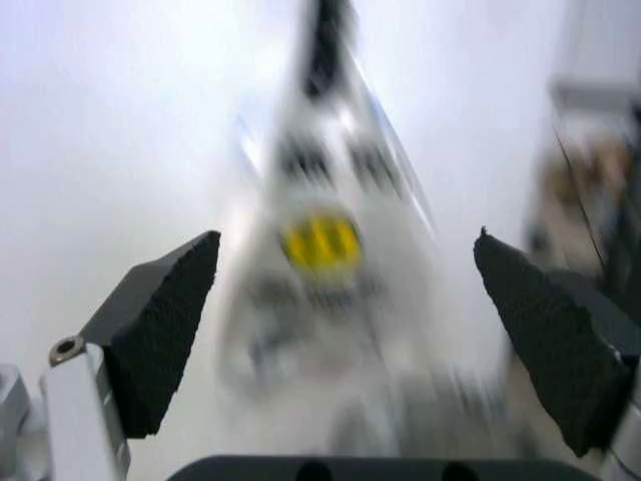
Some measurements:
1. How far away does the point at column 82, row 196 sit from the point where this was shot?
around 0.347 metres
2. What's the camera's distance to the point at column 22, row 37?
around 0.302 metres
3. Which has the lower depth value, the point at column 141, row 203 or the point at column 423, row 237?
the point at column 141, row 203
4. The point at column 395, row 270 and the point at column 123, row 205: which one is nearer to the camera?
the point at column 123, row 205
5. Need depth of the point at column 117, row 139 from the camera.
around 0.349 metres
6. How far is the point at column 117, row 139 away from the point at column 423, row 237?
around 0.456 metres
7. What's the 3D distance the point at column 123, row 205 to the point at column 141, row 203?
around 0.018 metres
